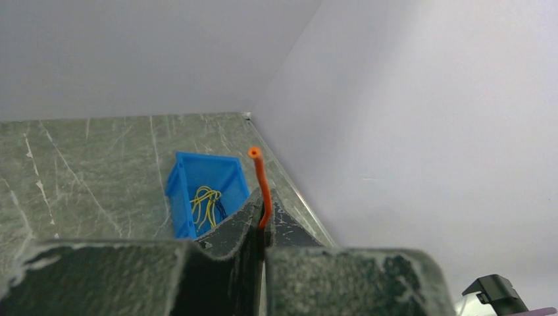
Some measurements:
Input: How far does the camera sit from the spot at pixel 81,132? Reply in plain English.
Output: The depth is 64.2 centimetres.
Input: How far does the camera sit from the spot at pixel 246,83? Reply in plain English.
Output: The depth is 91.2 centimetres.
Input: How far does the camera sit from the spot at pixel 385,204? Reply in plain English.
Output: The depth is 77.6 centimetres.
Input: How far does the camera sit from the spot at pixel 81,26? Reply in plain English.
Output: The depth is 51.8 centimetres.
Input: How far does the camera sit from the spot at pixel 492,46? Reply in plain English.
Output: The depth is 57.2 centimetres.
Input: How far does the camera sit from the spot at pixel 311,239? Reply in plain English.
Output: The depth is 8.2 centimetres.
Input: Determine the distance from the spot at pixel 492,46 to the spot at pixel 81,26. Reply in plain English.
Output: 80.0 centimetres
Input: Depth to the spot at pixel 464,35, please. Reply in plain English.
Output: 59.9 centimetres.
